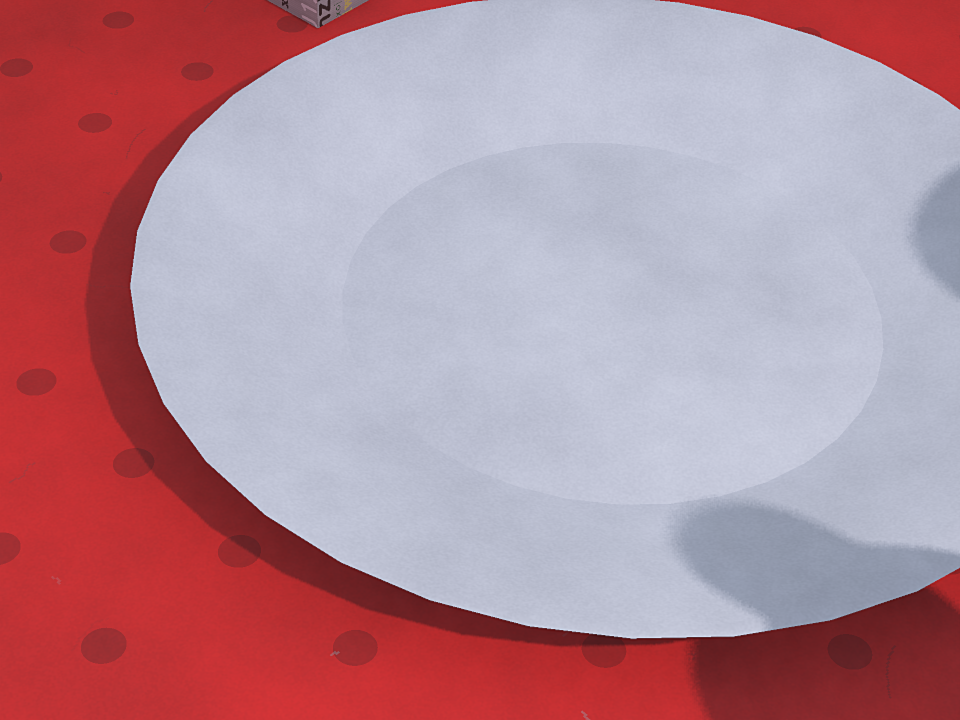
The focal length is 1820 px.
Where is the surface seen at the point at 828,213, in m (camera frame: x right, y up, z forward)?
(0.093, 0.039, 0.488)

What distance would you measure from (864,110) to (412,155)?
0.413 feet

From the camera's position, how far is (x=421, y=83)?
510 mm

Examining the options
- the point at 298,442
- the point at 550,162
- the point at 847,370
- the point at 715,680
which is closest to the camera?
the point at 715,680

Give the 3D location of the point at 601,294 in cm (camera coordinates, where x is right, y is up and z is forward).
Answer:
(3.1, 1.7, 46.2)

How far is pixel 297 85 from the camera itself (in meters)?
0.499

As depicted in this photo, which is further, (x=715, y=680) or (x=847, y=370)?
(x=847, y=370)

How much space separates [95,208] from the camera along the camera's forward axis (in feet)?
1.593

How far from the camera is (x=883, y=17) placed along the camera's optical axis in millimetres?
569

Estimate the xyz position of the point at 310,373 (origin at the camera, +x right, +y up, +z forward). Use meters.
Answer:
(-0.040, -0.003, 0.431)

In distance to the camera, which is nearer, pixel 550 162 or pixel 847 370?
pixel 847 370

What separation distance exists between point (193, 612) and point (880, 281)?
19.7 centimetres

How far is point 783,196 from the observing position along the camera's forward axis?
49.4 cm

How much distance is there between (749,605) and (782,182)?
162 millimetres

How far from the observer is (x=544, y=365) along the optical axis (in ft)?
1.450

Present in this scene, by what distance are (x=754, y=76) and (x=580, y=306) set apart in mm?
104

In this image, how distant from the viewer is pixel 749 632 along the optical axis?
364 mm

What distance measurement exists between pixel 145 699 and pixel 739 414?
15.4 cm

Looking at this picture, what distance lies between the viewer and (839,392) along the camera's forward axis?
43.9 centimetres

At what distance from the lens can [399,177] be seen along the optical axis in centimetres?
49.1

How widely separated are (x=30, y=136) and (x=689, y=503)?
219 millimetres

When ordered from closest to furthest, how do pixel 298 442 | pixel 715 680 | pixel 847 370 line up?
pixel 715 680 < pixel 298 442 < pixel 847 370
